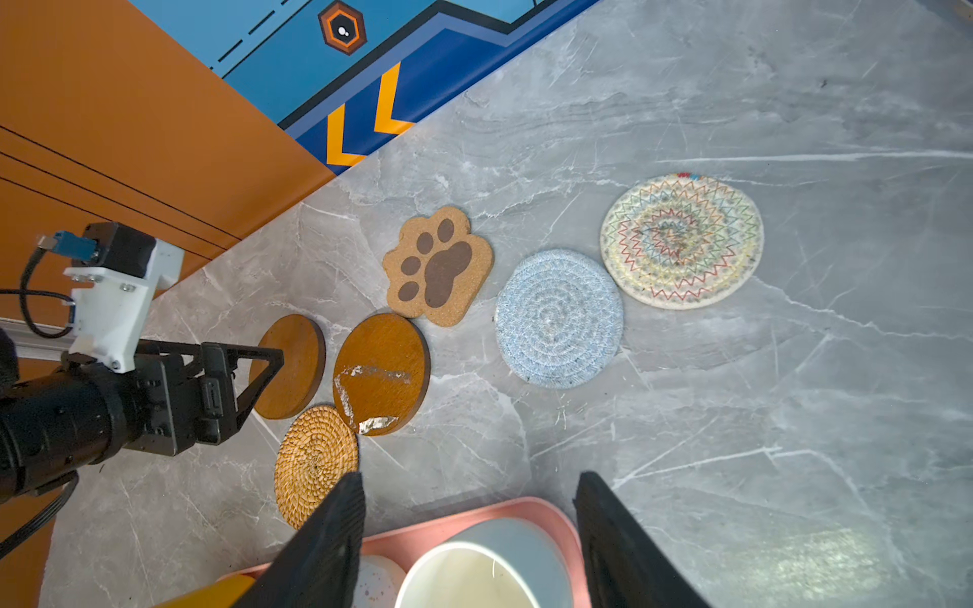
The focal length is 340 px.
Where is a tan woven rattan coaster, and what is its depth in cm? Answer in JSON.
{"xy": [319, 448], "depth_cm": 34.1}
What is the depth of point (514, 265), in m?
0.315
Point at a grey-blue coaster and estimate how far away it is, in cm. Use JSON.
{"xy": [559, 302], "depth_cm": 28.1}
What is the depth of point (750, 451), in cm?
21.1
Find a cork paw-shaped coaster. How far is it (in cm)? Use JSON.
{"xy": [441, 260], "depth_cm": 34.3}
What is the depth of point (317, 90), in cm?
39.4
